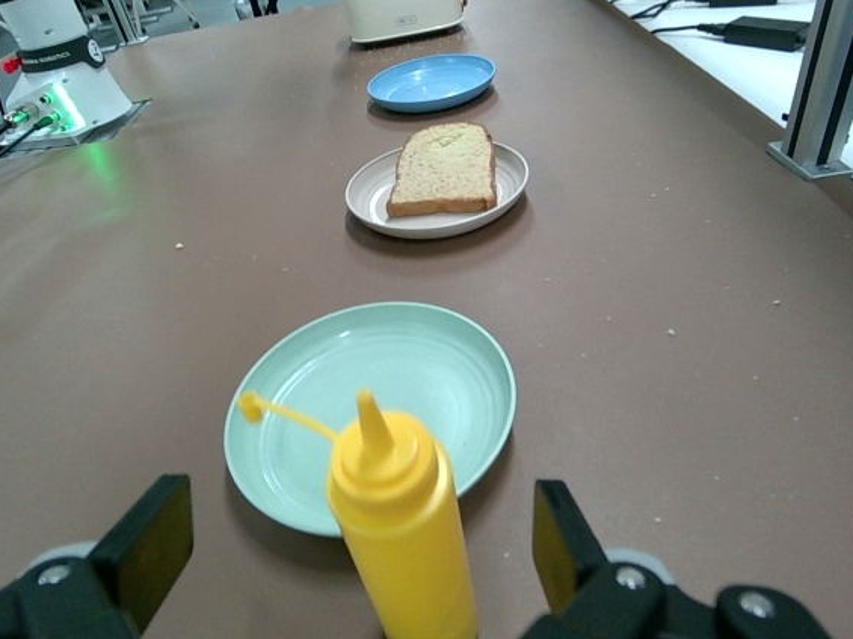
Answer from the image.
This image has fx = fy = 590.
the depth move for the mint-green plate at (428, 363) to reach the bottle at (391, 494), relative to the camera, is closer
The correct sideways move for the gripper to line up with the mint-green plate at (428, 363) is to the right.
